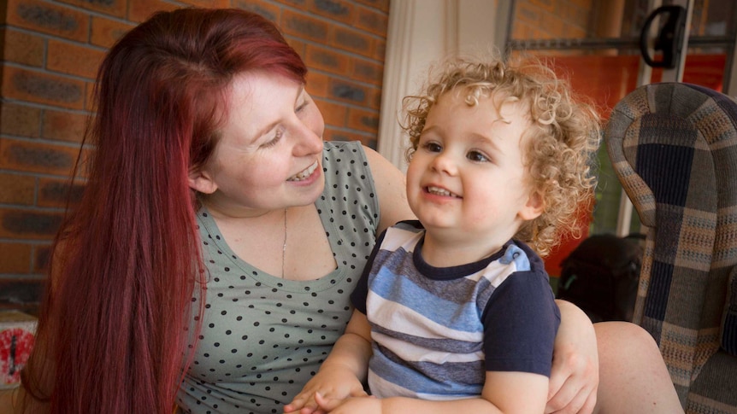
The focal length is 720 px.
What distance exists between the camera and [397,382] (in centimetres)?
108

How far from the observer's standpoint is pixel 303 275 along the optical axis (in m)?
1.31

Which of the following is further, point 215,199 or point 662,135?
point 662,135

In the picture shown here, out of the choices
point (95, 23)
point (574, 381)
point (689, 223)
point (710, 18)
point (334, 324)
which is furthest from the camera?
point (710, 18)

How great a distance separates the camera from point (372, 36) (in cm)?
355

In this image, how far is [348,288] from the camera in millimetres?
1307

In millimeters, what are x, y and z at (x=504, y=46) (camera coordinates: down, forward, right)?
(-893, 4020, 758)

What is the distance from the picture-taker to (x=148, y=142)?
1.11 m

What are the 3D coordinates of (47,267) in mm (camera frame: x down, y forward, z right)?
(103, 1229, -545)

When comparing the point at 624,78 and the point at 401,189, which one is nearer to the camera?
the point at 401,189

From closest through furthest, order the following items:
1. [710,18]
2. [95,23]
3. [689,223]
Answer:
[689,223] < [95,23] < [710,18]

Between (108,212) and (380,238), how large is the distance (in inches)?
17.6

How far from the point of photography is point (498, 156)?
102 centimetres

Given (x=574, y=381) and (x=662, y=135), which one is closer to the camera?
(x=574, y=381)

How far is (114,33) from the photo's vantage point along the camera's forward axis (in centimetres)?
255

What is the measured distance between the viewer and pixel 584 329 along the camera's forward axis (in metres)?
1.07

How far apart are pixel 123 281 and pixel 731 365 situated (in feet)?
3.98

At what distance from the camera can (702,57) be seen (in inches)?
130

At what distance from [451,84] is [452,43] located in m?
2.71

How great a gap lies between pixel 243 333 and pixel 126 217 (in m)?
0.27

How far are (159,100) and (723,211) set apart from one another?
45.9 inches

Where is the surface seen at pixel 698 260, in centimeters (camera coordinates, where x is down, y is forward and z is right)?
(12, 157, 72)

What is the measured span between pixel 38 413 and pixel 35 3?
1596mm
